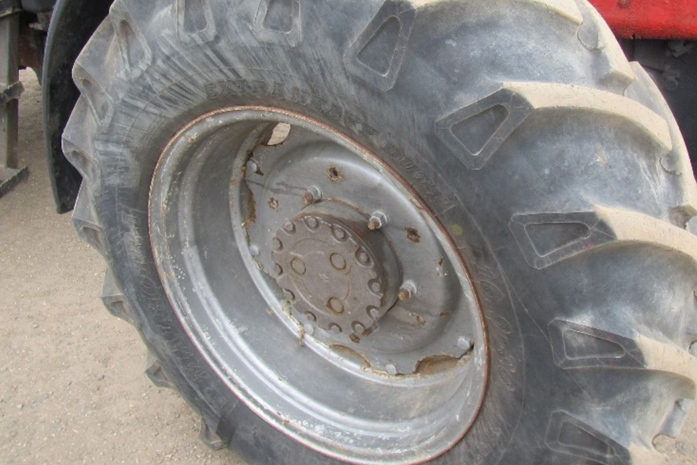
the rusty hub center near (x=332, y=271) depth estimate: 1.83 m
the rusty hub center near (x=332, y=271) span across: 0.25 m
